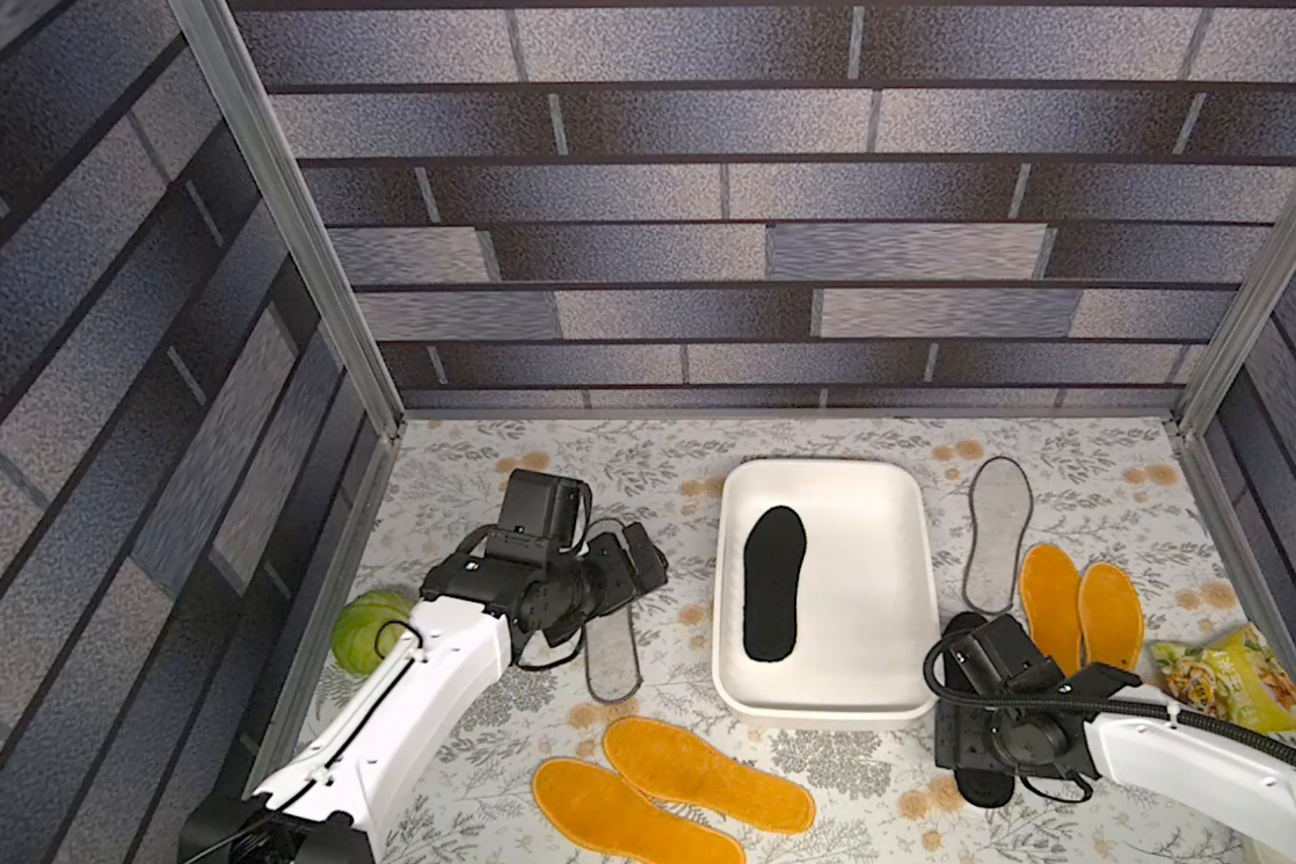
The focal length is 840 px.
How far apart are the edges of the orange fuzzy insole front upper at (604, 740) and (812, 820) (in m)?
0.238
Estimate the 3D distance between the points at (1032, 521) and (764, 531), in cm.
35.5
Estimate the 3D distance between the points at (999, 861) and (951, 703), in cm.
16.7
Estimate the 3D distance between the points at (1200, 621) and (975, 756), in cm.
40.8
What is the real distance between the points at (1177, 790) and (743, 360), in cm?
81.2
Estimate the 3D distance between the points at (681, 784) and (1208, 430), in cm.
94.2
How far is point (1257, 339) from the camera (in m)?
1.130
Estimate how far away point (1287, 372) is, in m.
1.071
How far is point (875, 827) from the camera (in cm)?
86.2
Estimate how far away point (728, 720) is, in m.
0.935
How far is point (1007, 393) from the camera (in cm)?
126.2
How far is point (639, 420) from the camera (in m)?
1.234
